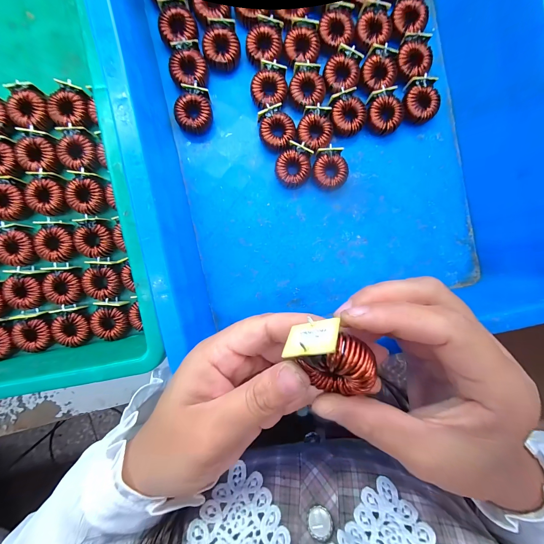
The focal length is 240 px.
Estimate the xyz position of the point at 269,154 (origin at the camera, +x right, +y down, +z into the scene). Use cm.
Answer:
(-0.2, -12.6, 25.6)

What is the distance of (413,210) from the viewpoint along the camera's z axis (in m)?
0.265

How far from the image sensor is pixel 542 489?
138mm

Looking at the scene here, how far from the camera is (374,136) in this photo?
258 millimetres

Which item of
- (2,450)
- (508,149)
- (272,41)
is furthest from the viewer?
(2,450)

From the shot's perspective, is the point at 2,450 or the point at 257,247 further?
the point at 2,450

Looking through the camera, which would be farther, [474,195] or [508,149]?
[474,195]

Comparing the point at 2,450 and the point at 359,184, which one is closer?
the point at 359,184

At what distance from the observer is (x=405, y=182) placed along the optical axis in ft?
0.864

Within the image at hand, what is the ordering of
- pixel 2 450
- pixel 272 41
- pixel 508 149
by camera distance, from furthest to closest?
pixel 2 450 > pixel 272 41 > pixel 508 149

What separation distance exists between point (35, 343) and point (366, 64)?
436 mm

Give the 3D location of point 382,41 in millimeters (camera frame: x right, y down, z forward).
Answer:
(112, -233, 241)

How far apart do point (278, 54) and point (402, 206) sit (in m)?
0.201

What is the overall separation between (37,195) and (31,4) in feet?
0.633

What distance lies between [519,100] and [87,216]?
402 millimetres

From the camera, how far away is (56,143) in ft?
0.768

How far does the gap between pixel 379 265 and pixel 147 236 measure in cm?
22.8

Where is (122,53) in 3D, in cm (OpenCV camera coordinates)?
(-10.2, -14.8, 16.2)

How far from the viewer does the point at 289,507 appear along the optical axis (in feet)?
0.524

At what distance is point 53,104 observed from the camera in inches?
9.06

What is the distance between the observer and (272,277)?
261mm

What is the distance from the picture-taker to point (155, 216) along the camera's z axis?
0.549ft

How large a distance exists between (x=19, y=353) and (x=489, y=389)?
14.98 inches
